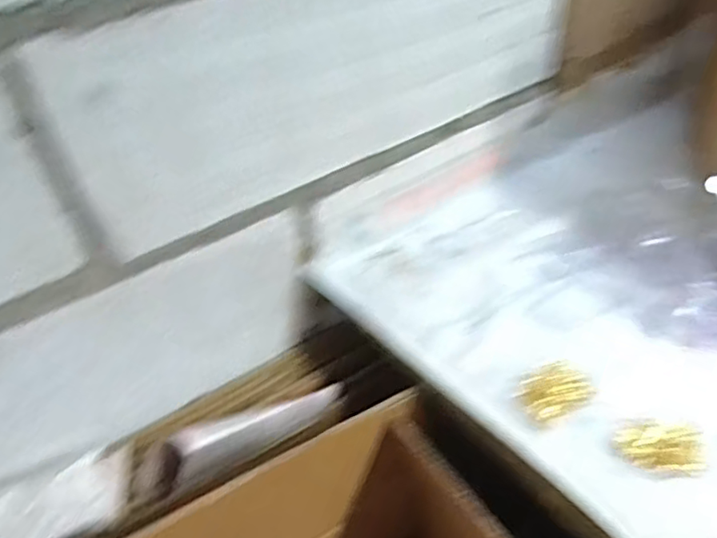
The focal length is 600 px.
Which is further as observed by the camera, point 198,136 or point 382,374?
point 382,374

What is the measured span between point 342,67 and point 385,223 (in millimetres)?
203

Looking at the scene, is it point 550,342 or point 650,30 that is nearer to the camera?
point 550,342

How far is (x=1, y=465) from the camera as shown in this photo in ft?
1.894

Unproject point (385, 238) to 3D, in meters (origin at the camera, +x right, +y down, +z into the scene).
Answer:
(0.033, -0.037, 0.739)

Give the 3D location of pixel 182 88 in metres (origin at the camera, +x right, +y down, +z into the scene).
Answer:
(-0.146, -0.150, 0.510)

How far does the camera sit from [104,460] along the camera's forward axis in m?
0.623

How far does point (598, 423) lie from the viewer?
50.8 cm

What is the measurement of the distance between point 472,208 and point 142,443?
47.3cm

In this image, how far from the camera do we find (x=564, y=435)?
50.9 cm

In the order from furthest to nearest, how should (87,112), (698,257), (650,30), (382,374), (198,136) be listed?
(650,30) → (382,374) → (698,257) → (198,136) → (87,112)

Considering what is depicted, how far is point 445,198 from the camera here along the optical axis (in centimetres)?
76.8

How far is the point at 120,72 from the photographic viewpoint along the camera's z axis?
474mm

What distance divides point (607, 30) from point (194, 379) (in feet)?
2.295

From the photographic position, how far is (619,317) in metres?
0.601

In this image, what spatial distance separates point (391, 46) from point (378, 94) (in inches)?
1.95

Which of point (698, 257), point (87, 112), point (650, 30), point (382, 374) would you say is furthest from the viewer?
point (650, 30)

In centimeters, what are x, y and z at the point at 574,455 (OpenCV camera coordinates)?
(18.2, 15.6, 49.5)

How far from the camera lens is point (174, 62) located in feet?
1.619

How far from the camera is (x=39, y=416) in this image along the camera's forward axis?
1.910 ft

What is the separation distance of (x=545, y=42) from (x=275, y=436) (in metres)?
0.568

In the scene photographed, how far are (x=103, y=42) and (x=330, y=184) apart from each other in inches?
10.38

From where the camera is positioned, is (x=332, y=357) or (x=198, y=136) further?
(x=332, y=357)
